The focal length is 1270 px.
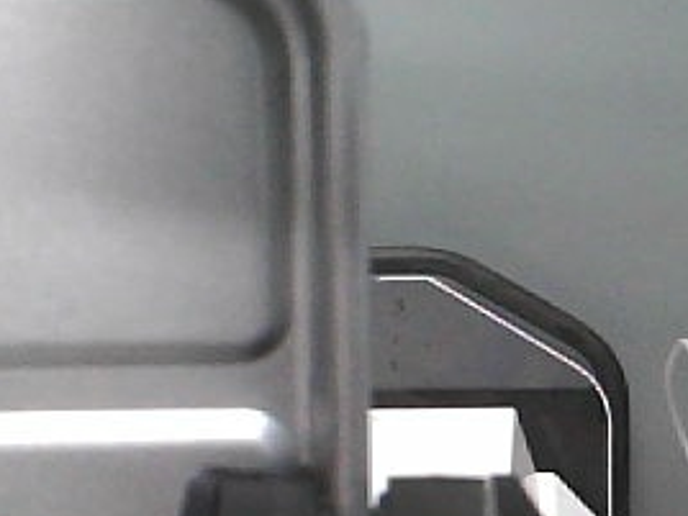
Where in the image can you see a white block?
(455, 450)

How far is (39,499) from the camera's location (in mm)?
138

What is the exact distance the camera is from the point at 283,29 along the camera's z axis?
0.122 m

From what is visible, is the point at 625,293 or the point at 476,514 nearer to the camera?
the point at 476,514

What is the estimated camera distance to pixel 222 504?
11.5 centimetres

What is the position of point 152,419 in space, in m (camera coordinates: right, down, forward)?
(-0.020, 0.017, 0.136)

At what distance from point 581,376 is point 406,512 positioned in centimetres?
99.9

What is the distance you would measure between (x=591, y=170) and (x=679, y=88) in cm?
8.4

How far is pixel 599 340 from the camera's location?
1.102 meters

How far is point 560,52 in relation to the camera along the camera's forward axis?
0.912 m

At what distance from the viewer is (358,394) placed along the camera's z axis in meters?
0.127

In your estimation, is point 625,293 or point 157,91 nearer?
point 157,91

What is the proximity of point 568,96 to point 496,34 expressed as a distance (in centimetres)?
6.9

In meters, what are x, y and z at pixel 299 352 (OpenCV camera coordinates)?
(-0.005, 0.010, 0.132)

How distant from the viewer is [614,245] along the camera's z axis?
3.501ft

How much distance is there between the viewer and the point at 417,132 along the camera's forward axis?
3.436 ft

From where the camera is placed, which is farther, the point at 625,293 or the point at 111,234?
the point at 625,293

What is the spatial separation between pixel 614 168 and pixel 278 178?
2.688 feet
